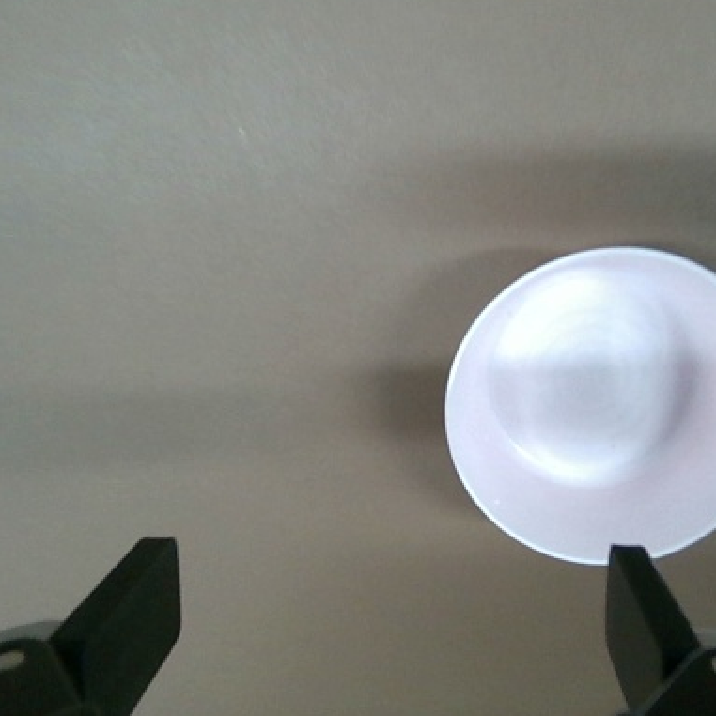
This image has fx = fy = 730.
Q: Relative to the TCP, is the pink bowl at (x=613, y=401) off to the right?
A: yes
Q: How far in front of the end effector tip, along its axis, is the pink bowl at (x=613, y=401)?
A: 13.7 cm
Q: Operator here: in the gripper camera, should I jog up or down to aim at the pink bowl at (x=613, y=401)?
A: up
